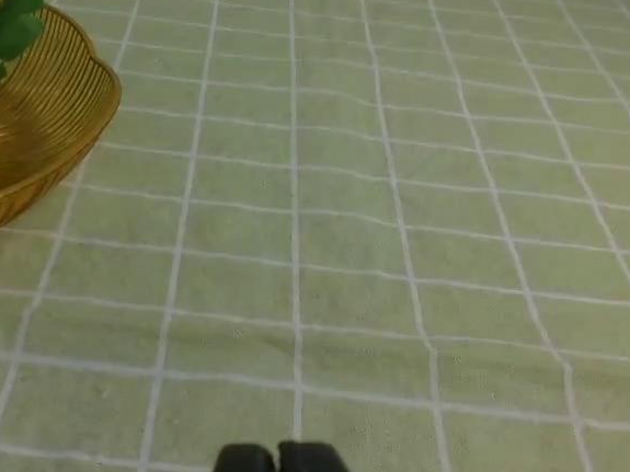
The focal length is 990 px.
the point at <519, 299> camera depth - 405 mm
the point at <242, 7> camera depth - 624 mm
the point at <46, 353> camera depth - 332 mm
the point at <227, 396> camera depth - 329 mm
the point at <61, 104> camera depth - 446 mm
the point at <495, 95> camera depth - 569 mm
